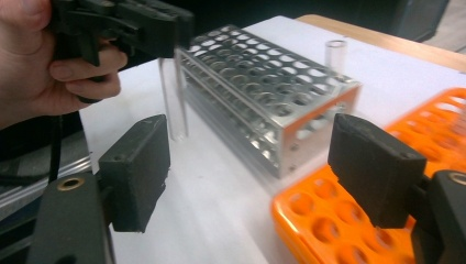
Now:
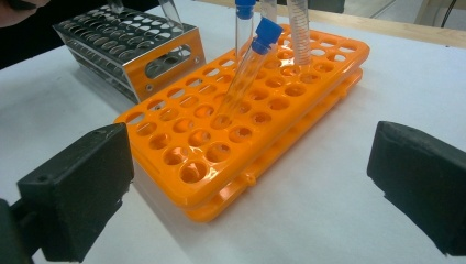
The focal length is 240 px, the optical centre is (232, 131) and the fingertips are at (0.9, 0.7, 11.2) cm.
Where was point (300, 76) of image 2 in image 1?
out of view
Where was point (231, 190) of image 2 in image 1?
out of view
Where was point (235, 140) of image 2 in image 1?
out of view
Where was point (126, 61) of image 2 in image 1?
[278, 116]
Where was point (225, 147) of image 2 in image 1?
out of view
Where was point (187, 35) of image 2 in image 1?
[348, 92]
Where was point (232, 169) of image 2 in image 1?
out of view
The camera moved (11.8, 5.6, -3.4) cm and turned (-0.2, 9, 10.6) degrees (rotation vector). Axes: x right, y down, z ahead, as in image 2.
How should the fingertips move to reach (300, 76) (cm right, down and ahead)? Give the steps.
Match in image 1: out of view, so can't triangulate
Estimated depth ≈ 22.3 cm
Right of the camera = (x − centre x) × depth ÷ focal length = (300 − 232) × 22.3 ÷ 240 = 6.3 cm
Down from the camera = (y − centre y) × depth ÷ focal length = (76 − 131) × 22.3 ÷ 240 = -5.1 cm
From the fingertips = (right, down, depth) − fingertips = (6.3, -5.1, 22.3) − (0.9, 0.7, 11.2) = (5.4, -5.8, 11.1) cm
Would the fingertips close on that exact spot? no
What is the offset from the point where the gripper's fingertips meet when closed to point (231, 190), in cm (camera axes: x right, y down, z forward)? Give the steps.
Match in image 1: out of view, so can't triangulate
Estimated depth ≈ 17.8 cm
Right of the camera = (x − centre x) × depth ÷ focal length = (231 − 232) × 17.8 ÷ 240 = -0.1 cm
Down from the camera = (y − centre y) × depth ÷ focal length = (190 − 131) × 17.8 ÷ 240 = 4.4 cm
From the fingertips = (right, down, depth) − fingertips = (-0.1, 4.4, 17.8) − (0.9, 0.7, 11.2) = (-1.0, 3.7, 6.6) cm
Would the fingertips close on that exact spot? no
